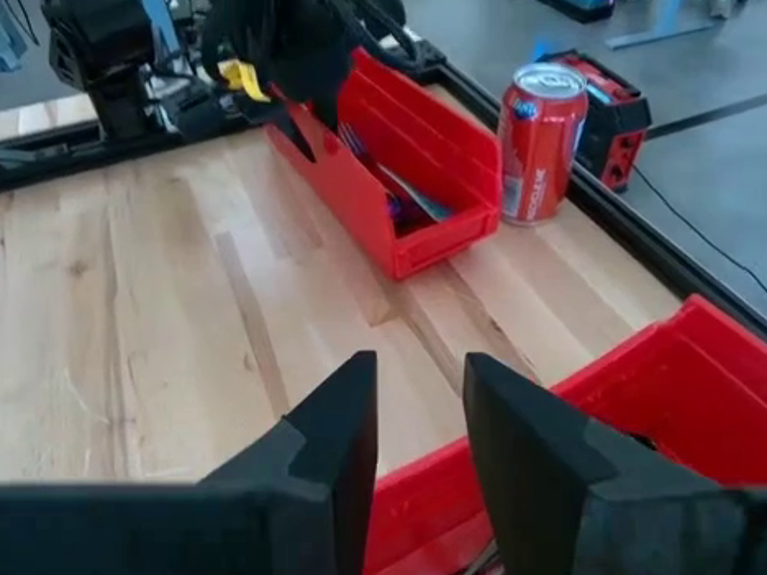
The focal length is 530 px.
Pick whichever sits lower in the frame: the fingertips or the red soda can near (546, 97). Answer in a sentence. The fingertips are lower in the frame.
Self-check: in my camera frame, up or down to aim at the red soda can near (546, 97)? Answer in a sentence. In my own camera frame, to point at the red soda can I have to go up.
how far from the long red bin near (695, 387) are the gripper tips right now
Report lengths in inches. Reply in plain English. Straight-line range from the fingertips to the long red bin near (695, 387): 9.8 inches.
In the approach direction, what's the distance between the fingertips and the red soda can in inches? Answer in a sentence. Looking down the gripper's axis, the fingertips are behind the red soda can by 12.6 inches.
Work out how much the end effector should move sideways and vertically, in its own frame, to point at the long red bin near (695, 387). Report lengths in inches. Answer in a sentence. The sideways and vertical offset from the gripper's axis to the long red bin near (695, 387) is 6.5 inches to the right and 3.9 inches down.
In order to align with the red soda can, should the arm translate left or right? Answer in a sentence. Horizontally, the red soda can is offset from the gripper to the right.
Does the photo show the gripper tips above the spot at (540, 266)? No.
